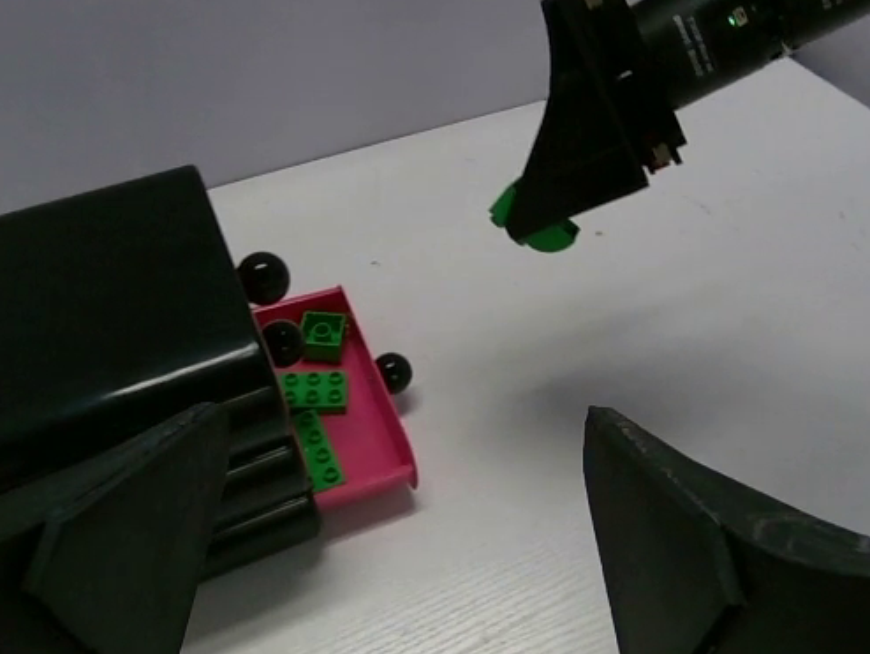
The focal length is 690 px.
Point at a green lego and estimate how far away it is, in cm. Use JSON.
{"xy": [321, 459], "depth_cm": 45.8}
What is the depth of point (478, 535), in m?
0.451
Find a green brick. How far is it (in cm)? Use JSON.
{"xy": [324, 328], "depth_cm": 52.4}
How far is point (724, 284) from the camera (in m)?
0.590
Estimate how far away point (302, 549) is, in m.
0.447
